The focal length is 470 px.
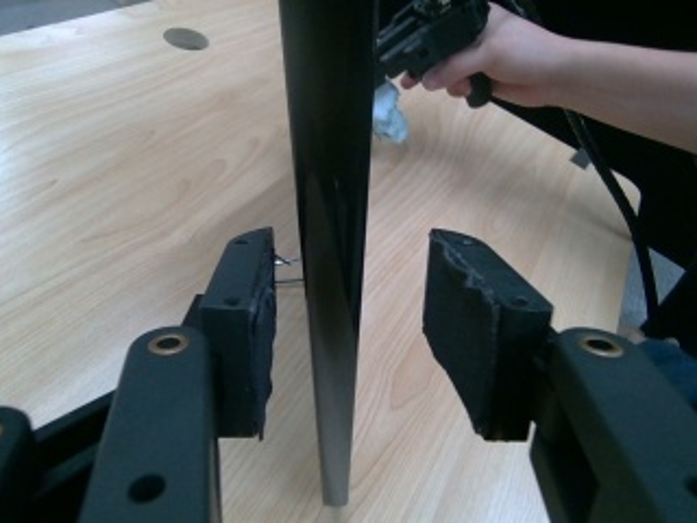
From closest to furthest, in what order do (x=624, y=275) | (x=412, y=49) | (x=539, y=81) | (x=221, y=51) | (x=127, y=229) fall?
1. (x=127, y=229)
2. (x=412, y=49)
3. (x=539, y=81)
4. (x=624, y=275)
5. (x=221, y=51)

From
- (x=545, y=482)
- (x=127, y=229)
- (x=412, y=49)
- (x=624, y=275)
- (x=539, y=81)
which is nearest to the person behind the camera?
(x=545, y=482)

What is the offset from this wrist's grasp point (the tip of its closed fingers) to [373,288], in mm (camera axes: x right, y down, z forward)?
(19, 19, 249)

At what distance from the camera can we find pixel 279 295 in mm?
325

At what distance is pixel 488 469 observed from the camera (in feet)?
0.97

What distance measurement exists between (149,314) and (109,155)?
154 mm

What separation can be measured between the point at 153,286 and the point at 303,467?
0.15 m

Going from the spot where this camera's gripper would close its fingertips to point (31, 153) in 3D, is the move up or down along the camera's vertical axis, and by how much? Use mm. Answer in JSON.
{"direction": "up", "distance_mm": 83}

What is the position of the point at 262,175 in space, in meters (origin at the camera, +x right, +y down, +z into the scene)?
(-0.075, -0.074, 0.402)

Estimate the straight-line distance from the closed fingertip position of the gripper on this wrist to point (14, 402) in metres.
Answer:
0.22

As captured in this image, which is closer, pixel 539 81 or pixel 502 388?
pixel 502 388

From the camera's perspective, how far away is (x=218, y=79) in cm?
47.7

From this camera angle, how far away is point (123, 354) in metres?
0.26

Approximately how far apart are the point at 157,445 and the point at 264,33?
0.61 metres

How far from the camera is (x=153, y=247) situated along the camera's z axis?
316 mm

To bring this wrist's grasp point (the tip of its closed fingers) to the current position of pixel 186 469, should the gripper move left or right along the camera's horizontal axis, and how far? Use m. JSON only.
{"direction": "left", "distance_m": 0.017}

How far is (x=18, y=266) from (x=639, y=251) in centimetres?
56.6

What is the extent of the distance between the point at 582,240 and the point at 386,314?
0.26 meters

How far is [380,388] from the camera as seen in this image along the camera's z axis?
0.31 m

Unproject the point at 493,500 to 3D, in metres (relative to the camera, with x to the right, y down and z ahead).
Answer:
(0.084, 0.140, 0.285)

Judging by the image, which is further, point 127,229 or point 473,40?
point 473,40

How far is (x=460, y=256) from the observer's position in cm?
9.6

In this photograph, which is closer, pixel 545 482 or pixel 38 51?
pixel 545 482

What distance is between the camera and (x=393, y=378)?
316mm

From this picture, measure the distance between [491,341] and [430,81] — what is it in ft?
1.33

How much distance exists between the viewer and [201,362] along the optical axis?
0.07 meters

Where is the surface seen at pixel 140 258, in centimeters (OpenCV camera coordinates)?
(-14.1, -0.2, 30.7)
